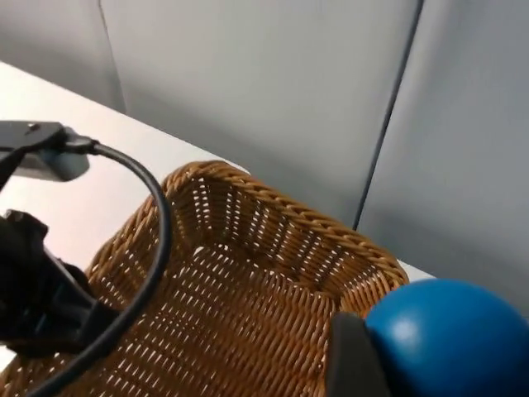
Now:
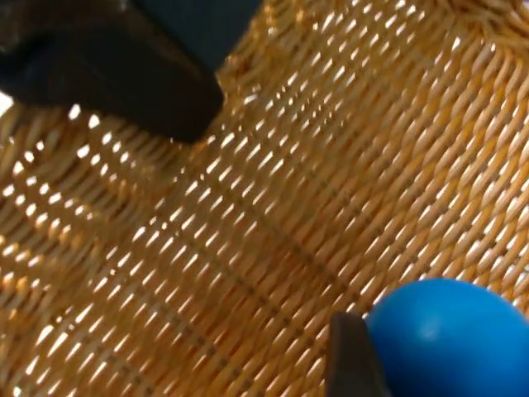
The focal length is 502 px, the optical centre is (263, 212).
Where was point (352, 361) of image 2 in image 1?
on the gripper
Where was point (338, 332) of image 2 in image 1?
on the gripper
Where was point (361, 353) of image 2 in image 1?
on the gripper
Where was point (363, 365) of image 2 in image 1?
on the gripper
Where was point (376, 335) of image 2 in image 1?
on the gripper
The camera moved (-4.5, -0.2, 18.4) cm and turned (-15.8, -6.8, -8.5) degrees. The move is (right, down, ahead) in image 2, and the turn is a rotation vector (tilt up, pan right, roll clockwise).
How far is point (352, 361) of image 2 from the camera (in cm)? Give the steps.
In image 1: it moves with the camera, so can't triangulate
Depth by eye: about 9.2 cm
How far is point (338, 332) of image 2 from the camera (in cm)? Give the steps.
In image 1: it moves with the camera, so can't triangulate
Depth by eye: about 10.5 cm
